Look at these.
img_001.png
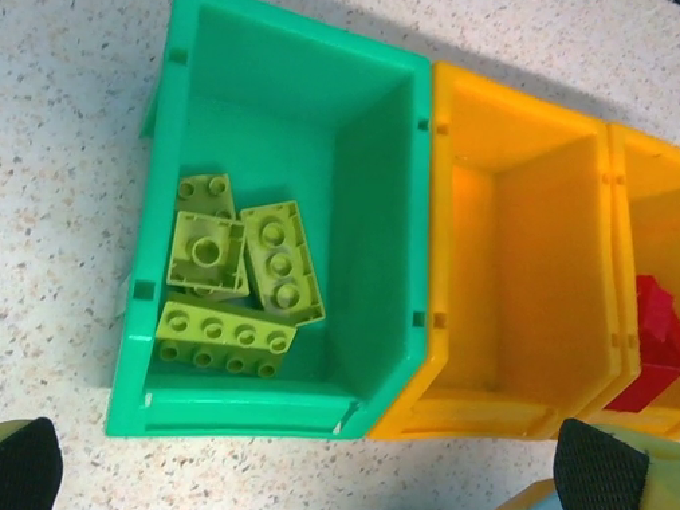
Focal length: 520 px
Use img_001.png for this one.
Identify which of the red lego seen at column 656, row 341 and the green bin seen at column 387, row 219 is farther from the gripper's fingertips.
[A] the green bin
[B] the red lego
B
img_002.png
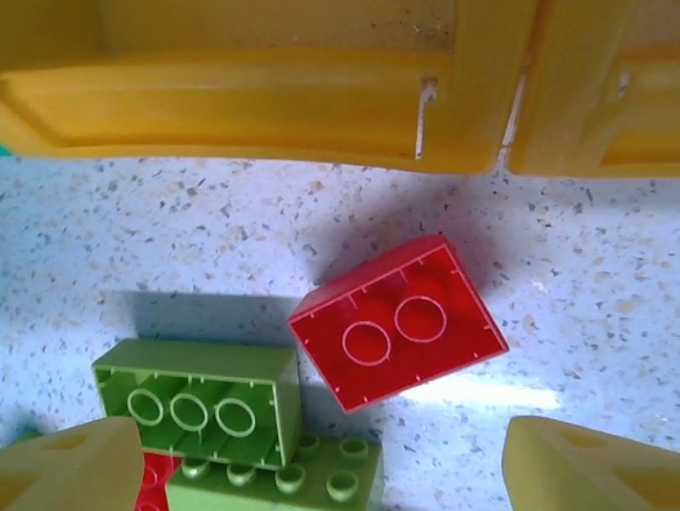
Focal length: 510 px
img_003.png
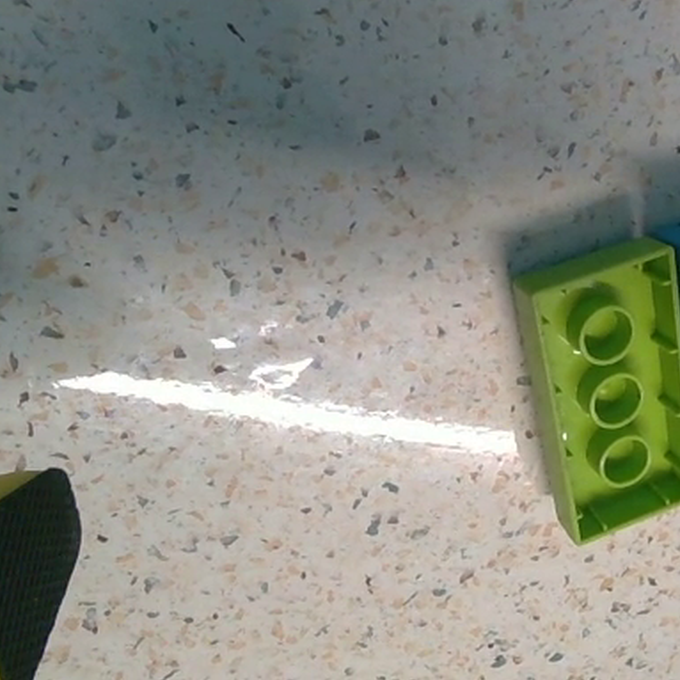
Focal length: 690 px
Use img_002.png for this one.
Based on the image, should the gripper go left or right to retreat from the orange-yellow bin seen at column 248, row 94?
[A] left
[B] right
B
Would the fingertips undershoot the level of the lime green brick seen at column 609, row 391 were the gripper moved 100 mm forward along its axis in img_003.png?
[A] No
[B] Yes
A
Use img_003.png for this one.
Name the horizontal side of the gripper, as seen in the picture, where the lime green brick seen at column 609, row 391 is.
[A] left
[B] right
B
